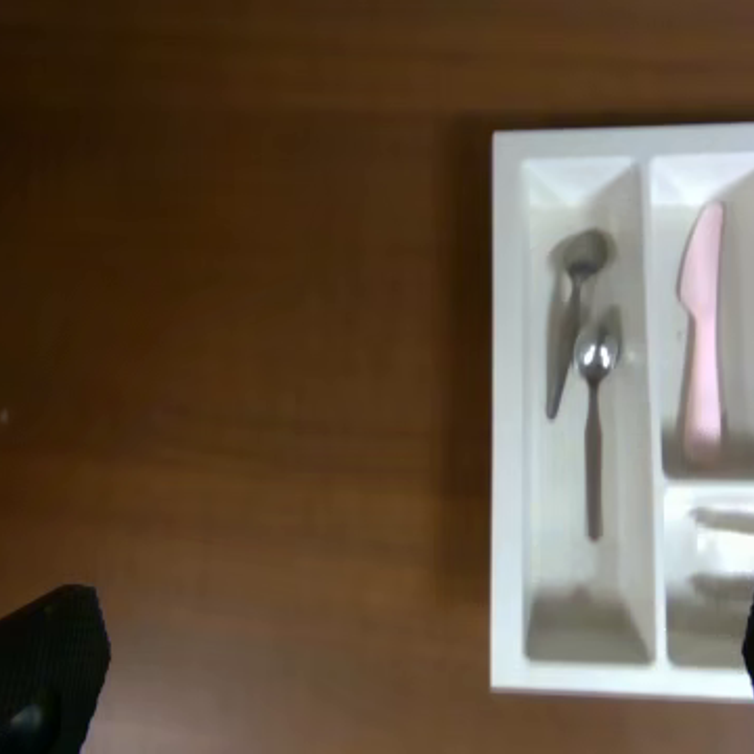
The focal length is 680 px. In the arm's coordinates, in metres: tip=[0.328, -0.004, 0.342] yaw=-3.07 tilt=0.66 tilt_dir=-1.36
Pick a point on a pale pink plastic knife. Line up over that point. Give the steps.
Pale pink plastic knife: pixel (702, 422)
Spot straight below the gripper: (489, 537)
Error right in the picture ≈ 0.136 m
Error up in the picture ≈ 0.072 m
Picture right, in the arm's axes = (cos(yaw), sin(yaw)) = (cos(-3.07), sin(-3.07)) = (-0.997, -0.072)
Picture up, in the arm's axes = (-sin(yaw), cos(yaw)) = (0.072, -0.997)
Move = error right × picture right + error up × picture up = 0.136 × (-0.997, -0.072) + 0.072 × (0.072, -0.997) = (-0.130, -0.082) m
New position = tip + move = (0.328, -0.004) + (-0.130, -0.082) = (0.198, -0.086) m
Distance to move = √((-0.130)² + (-0.082)²) = 0.154 m
Already lined up (within 0.02 m)? 0.154 ≥ 0.02, so no
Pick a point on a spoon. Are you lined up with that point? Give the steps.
Spoon: pixel (600, 342)
Spot straight below the gripper: (489, 537)
Error right in the picture ≈ 0.072 m
Error up in the picture ≈ 0.121 m
Picture right, in the arm's axes = (cos(yaw), sin(yaw)) = (cos(-3.07), sin(-3.07)) = (-0.997, -0.072)
Picture up, in the arm's axes = (-sin(yaw), cos(yaw)) = (0.072, -0.997)
Move = error right × picture right + error up × picture up = 0.072 × (-0.997, -0.072) + 0.121 × (0.072, -0.997) = (-0.063, -0.126) m
New position = tip + move = (0.328, -0.004) + (-0.063, -0.126) = (0.265, -0.130) m
Distance to move = √((-0.063)² + (-0.126)²) = 0.141 m
Lined up (within 0.02 m)? 0.141 ≥ 0.02, so no
